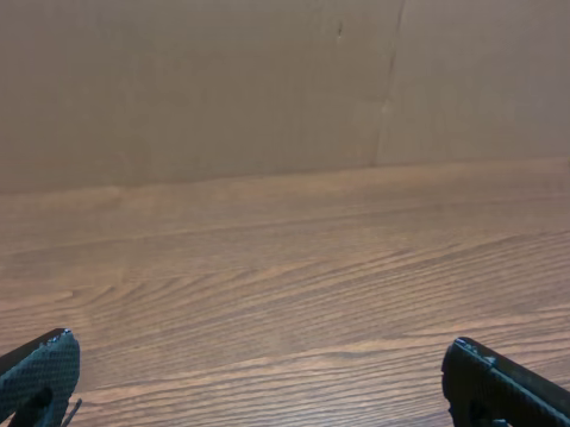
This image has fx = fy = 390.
which of the spot at pixel (450, 171) and the spot at pixel (407, 281) does the camera see from farther away
Format: JSON
=> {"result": "spot at pixel (450, 171)"}
The spot at pixel (544, 267) is how far from the camera? (in centimeters) A rough figure will do. Format: JSON
=> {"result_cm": 45}
What is the depth value of the spot at pixel (262, 271)? (in centimeters) A rough figure will do. Format: JSON
=> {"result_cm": 41}
Could you estimate how far the spot at pixel (19, 314) is from the camera? (in centimeters) A rough figure will do. Format: JSON
=> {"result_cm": 34}
What depth would a depth sensor at the camera report for the spot at pixel (524, 394)? (in centimeters) A rough figure will do. Format: JSON
=> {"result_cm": 7}
How much distance lies between the spot at pixel (524, 394) and the spot at pixel (407, 281), point to point? (in centimeters) A rough figure will do. Format: JSON
=> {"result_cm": 36}
From the camera, how far is the spot at pixel (399, 63)? (in centimeters) A rough figure will do. Format: JSON
=> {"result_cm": 62}
Estimate the distance that separates the spot at pixel (262, 271) and the spot at pixel (19, 314). (in centimeters) A rough figure will do. Format: JSON
=> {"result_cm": 23}
